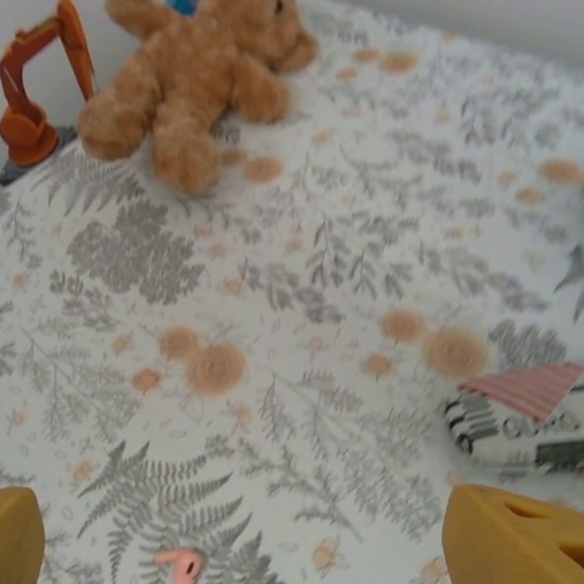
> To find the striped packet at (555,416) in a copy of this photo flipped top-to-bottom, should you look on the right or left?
right
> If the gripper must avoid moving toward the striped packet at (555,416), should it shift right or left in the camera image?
left
